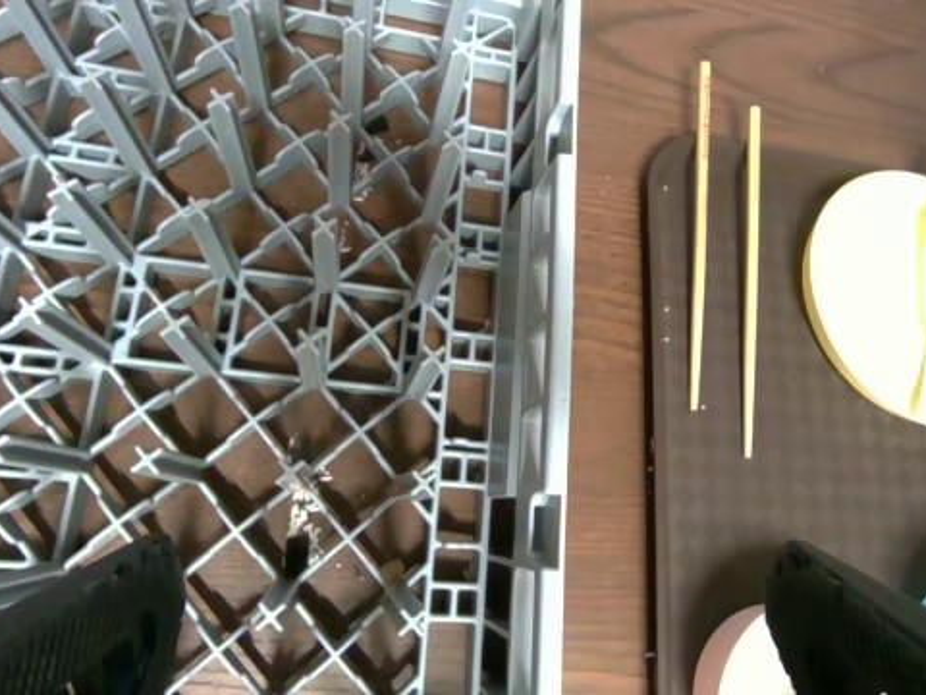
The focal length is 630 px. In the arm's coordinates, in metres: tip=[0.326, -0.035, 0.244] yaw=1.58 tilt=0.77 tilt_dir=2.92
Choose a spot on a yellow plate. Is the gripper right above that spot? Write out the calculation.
Yellow plate: at (861, 259)
Going straight down, the gripper lands at: (368, 541)
Offset right in the picture ~ 0.330 m
Offset up in the picture ~ 0.193 m
Picture right, in the arm's axes = (cos(yaw), sin(yaw)) = (cos(1.58), sin(1.58)) = (-0.009, 1.000)
Picture up, in the arm's axes = (-sin(yaw), cos(yaw)) = (-1.000, -0.009)
Move = offset right * picture right + offset up * picture up = 0.330 * (-0.009, 1.000) + 0.193 * (-1.000, -0.009) = (-0.196, 0.328) m
Target = tip + move = (0.326, -0.035) + (-0.196, 0.328) = (0.130, 0.293) m
Distance to move = sqrt((-0.196)**2 + 0.328**2) = 0.382 m
Lined up (within 0.02 m)? 0.382 >= 0.02, so no
